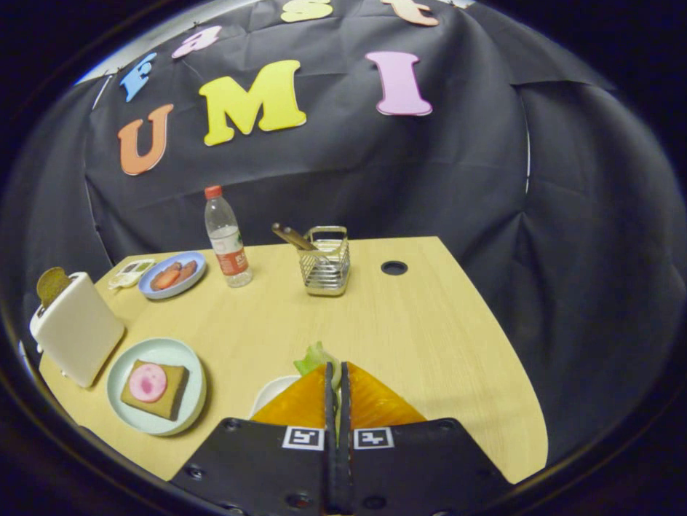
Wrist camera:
more distant of the spot at pixel [160, 240] / the spot at pixel [483, 328] - the spot at pixel [160, 240]
more distant of the spot at pixel [538, 279] / the spot at pixel [458, 214] - the spot at pixel [458, 214]
more distant of the spot at pixel [380, 270] / the spot at pixel [468, 292] - the spot at pixel [380, 270]
the spot at pixel [209, 322] depth estimate - 356 mm
Euclidean distance the spot at pixel [483, 328] to the spot at pixel [458, 214] - 521 mm
